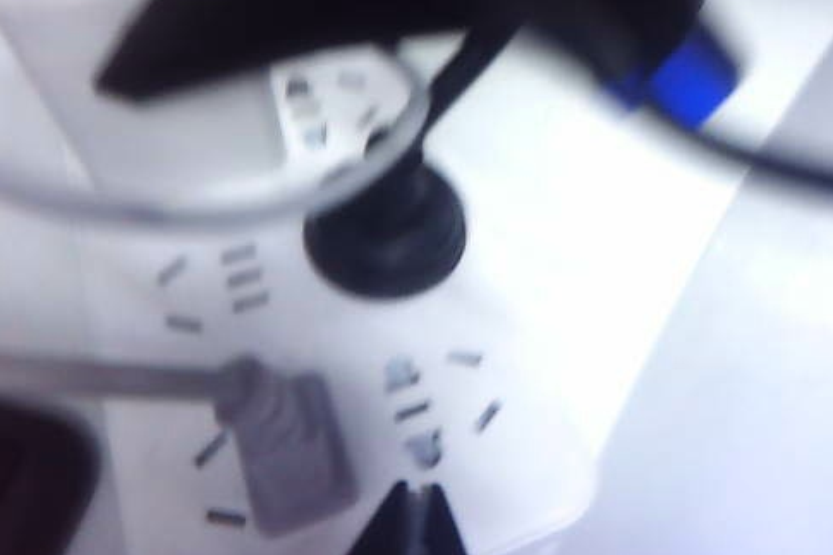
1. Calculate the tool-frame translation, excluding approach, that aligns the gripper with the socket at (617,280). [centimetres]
It's 4.3cm to the right and 5.2cm down in the gripper's frame.
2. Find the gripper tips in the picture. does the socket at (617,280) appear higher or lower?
The socket at (617,280) is higher in the picture.
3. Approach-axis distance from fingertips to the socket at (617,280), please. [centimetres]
11.3cm more.
